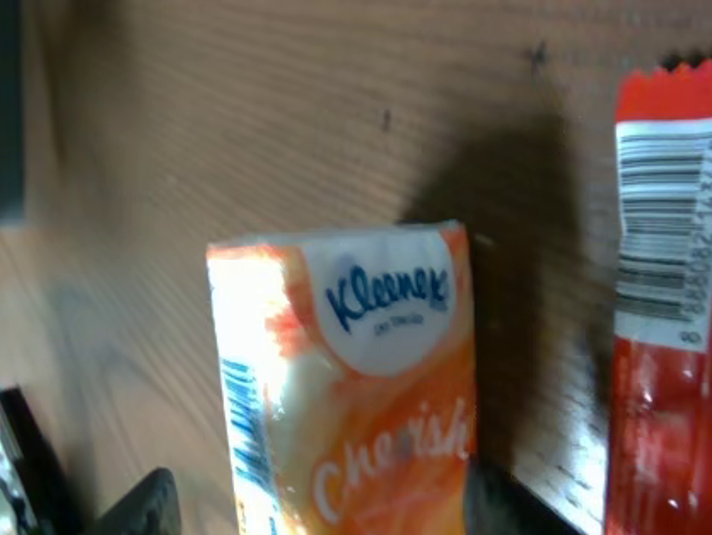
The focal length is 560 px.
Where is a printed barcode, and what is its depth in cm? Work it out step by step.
Location: (675, 154)
Edge pixels: (679, 122), (679, 347)
Apparent span = 347 - 122 = 225 px
Real span ~ 3.2 cm
Distance from the camera = focal length * real span / apparent span = 560 * 3.2 / 225 = 8.0 cm
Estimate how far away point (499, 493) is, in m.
0.077
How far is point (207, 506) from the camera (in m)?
0.240
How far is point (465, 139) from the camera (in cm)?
11.4
